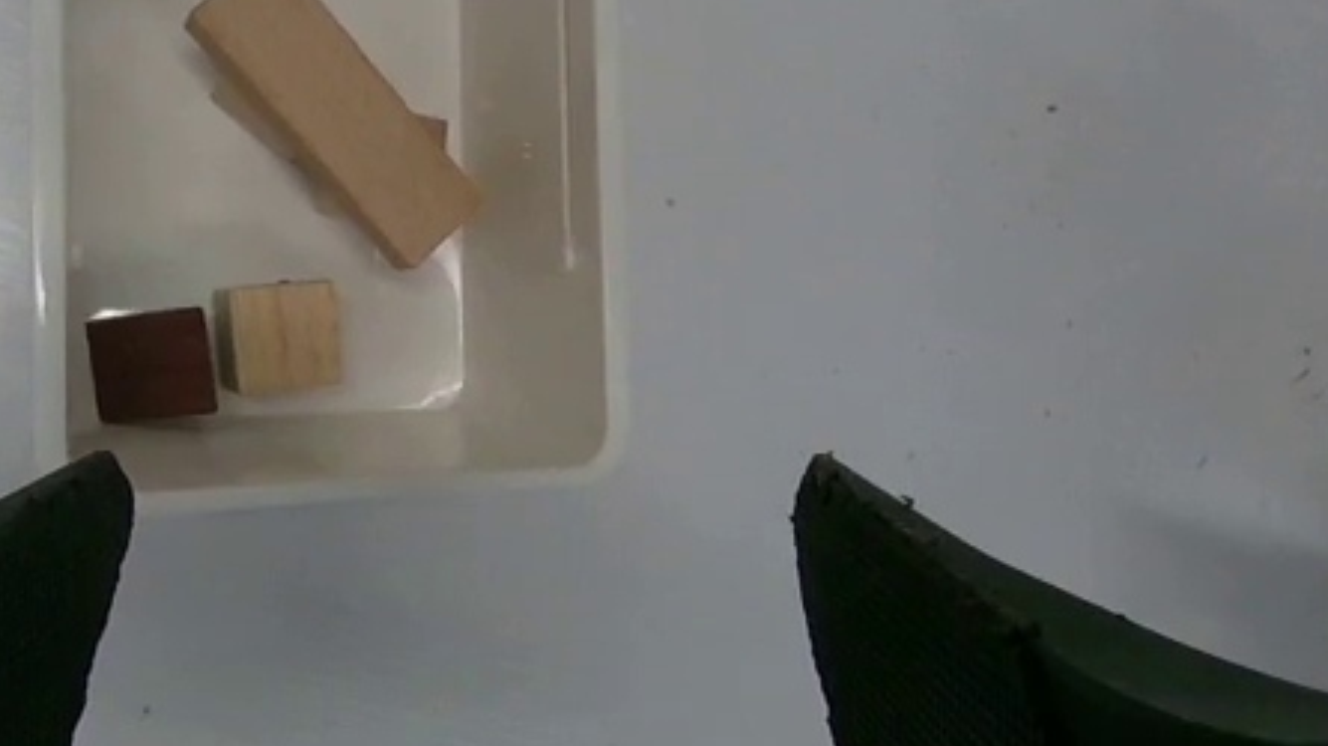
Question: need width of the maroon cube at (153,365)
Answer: About 3.4 cm across.

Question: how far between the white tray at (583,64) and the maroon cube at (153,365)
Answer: About 14.2 cm, straight-line.

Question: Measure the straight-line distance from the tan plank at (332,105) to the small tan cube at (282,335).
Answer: About 6.4 cm, straight-line.

